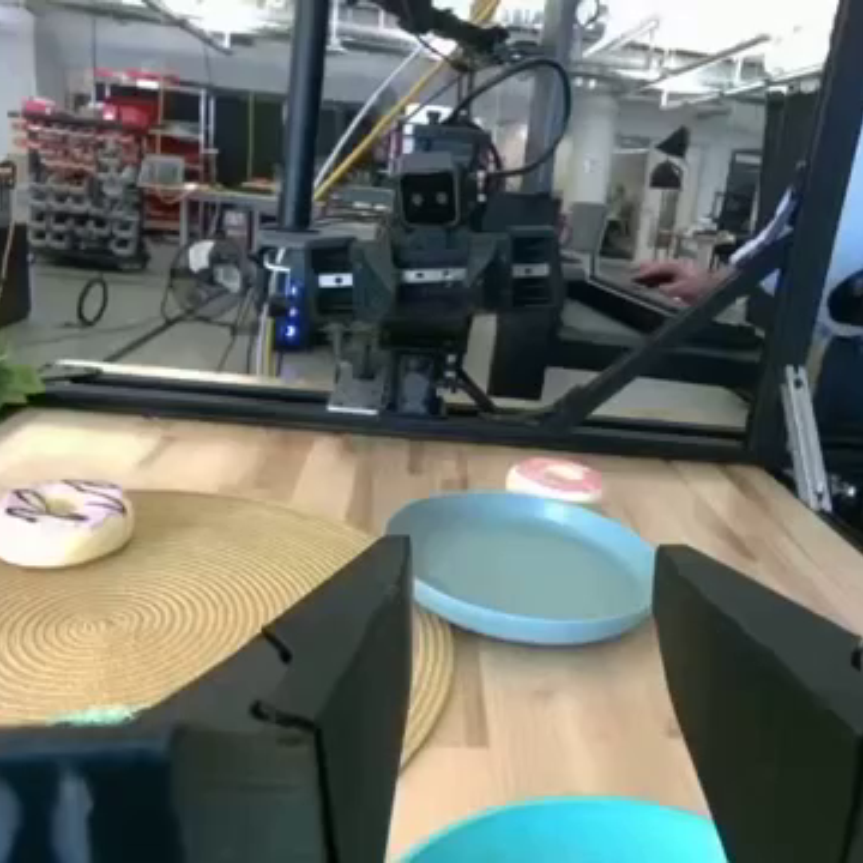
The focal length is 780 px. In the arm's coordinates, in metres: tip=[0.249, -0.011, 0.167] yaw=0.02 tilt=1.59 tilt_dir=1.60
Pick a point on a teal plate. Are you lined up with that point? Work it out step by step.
Teal plate: at (533, 571)
Where the gripper would land, going straight down: below the image
Offset right in the image ~ 0.046 m
Offset up in the image ~ 0.345 m
Image right, in the arm's axes = (cos(yaw), sin(yaw)) = (cos(0.02), sin(0.02)) = (1.000, 0.020)
Image up, in the arm's axes = (-sin(yaw), cos(yaw)) = (-0.020, 1.000)
Move = offset right * image right + offset up * image up = 0.046 * (1.000, 0.020) + 0.345 * (-0.020, 1.000) = (0.039, 0.346) m
Target = tip + move = (0.249, -0.011) + (0.039, 0.346) = (0.288, 0.335) m
Length of the move = sqrt(0.039**2 + 0.346**2) = 0.348 m
Lined up (within 0.02 m)? 0.348 >= 0.02, so no
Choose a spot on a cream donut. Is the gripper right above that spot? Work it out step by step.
Cream donut: at (61, 523)
Where the gripper would land, going straight down: below the image
Offset right in the image ~ -0.229 m
Offset up in the image ~ 0.298 m
Image right, in the arm's axes = (cos(yaw), sin(yaw)) = (cos(0.02), sin(0.02)) = (1.000, 0.020)
Image up, in the arm's axes = (-sin(yaw), cos(yaw)) = (-0.020, 1.000)
Move = offset right * image right + offset up * image up = -0.229 * (1.000, 0.020) + 0.298 * (-0.020, 1.000) = (-0.235, 0.293) m
Target = tip + move = (0.249, -0.011) + (-0.235, 0.293) = (0.014, 0.282) m
Length of the move = sqrt((-0.235)**2 + 0.293**2) = 0.376 m
Lined up (within 0.02 m)? 0.376 >= 0.02, so no
